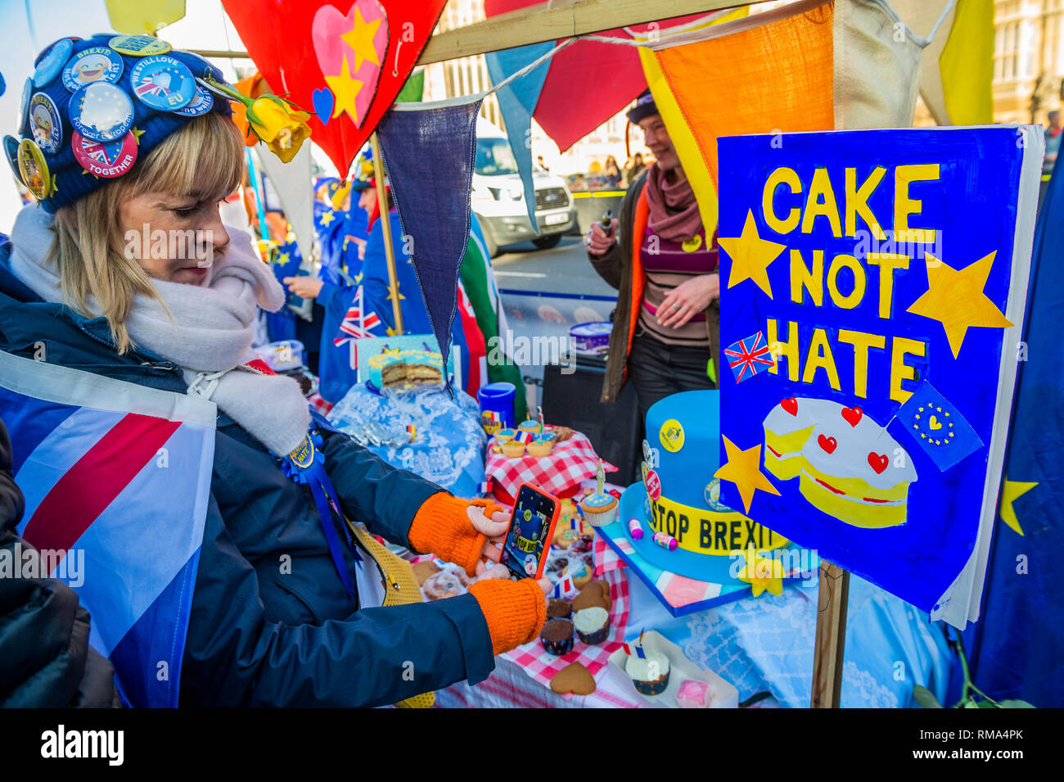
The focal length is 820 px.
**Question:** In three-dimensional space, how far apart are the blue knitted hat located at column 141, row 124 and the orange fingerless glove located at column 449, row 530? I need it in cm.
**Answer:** Around 68.0 cm.

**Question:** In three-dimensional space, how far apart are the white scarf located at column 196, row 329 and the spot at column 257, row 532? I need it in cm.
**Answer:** Around 24.7 cm.

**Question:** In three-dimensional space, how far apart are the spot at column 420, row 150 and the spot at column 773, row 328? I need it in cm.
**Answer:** Around 95.2 cm.

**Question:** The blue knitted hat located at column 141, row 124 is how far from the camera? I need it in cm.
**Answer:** Around 89.2 cm.

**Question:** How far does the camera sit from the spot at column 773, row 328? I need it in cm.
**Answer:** Around 107.1 cm.

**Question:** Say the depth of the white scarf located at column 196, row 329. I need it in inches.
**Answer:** Around 37.0 in.

